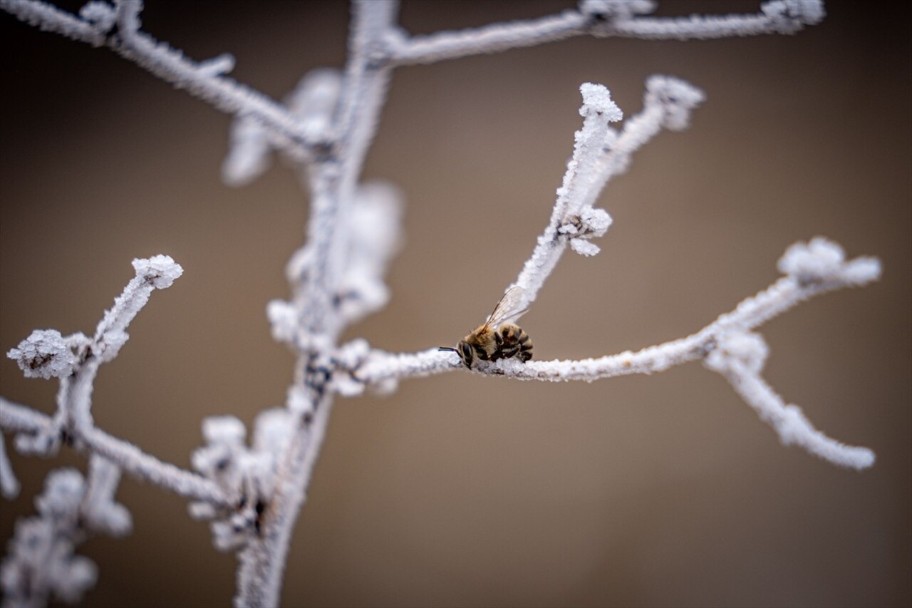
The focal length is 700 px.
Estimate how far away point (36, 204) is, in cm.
14.9
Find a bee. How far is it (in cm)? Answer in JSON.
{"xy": [497, 334], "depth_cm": 10.0}
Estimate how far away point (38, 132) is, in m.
0.148
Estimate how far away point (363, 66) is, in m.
0.120
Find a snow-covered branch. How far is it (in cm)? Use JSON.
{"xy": [706, 346], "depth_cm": 9.6}
